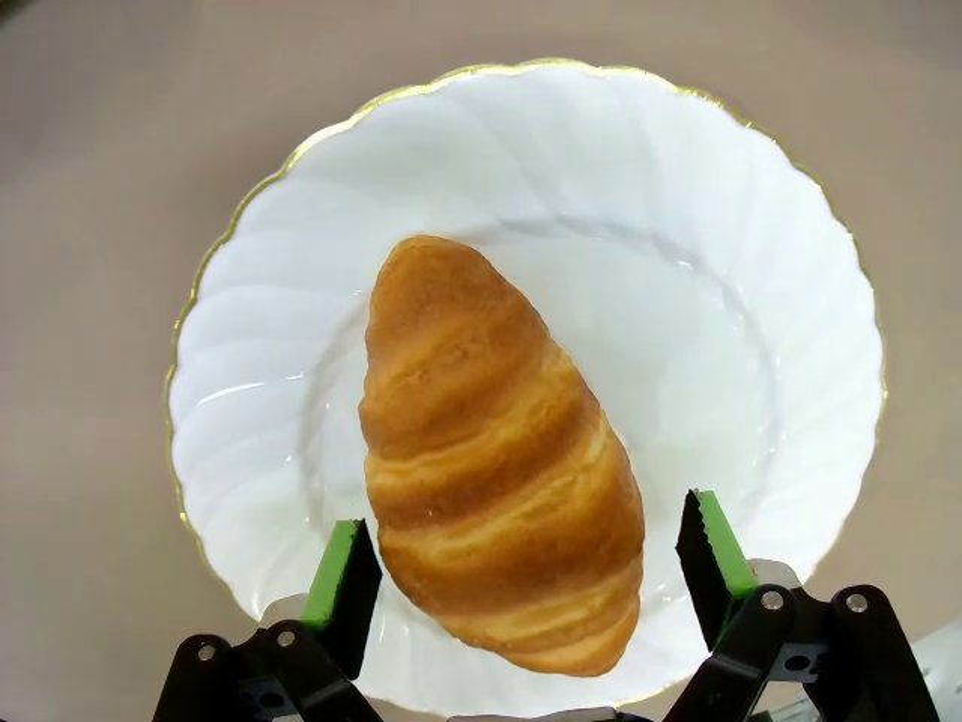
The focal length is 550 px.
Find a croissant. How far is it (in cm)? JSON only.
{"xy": [505, 503], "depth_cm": 11.7}
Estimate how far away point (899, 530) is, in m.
0.191
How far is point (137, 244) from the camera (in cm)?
13.2
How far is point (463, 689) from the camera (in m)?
0.184
